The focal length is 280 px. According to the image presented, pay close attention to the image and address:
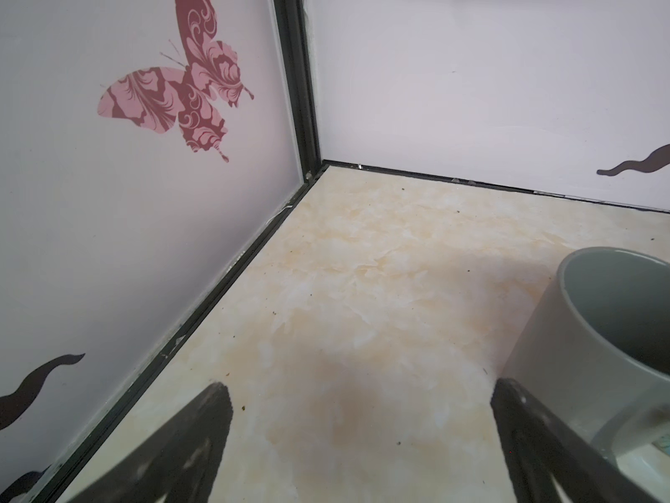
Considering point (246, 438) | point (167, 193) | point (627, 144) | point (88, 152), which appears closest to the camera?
point (246, 438)

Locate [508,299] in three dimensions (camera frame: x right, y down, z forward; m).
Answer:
(0.176, 0.045, 0.271)

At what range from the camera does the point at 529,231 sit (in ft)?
1.10

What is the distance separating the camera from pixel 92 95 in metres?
0.24

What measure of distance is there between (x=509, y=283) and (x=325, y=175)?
31.6 centimetres

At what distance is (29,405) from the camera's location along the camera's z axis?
0.798ft

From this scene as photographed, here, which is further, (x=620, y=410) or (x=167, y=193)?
(x=167, y=193)

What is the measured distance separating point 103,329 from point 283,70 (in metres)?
0.39

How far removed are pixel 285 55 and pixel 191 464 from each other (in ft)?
1.54

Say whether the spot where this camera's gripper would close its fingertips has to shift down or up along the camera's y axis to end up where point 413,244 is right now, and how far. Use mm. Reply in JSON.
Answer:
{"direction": "up", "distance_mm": 56}

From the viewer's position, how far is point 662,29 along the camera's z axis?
0.895 feet

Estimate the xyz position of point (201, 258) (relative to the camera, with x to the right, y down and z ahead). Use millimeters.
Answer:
(-161, 7, 360)

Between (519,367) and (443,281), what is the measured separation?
12.1 centimetres

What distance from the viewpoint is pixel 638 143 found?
1.101 ft

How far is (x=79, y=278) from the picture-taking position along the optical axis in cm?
25.5

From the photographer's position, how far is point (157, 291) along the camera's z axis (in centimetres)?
31.6

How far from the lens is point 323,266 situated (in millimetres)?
327

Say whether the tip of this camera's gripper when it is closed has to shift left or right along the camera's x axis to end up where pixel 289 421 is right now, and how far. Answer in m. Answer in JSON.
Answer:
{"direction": "left", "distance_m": 0.041}

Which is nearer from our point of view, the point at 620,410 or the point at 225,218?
the point at 620,410

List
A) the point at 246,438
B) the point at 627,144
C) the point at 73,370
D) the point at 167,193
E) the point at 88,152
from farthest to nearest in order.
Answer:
1. the point at 627,144
2. the point at 167,193
3. the point at 73,370
4. the point at 88,152
5. the point at 246,438

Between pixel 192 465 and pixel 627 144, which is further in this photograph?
pixel 627 144

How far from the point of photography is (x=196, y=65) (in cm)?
30.8

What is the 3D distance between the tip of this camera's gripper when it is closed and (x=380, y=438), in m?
0.14

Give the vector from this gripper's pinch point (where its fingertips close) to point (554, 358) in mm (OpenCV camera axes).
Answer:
(112, 7, 49)

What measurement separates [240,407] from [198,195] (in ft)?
0.74

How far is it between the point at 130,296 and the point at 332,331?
20.0cm

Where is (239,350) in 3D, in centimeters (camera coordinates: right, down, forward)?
(-8.4, 8.2, 26.4)
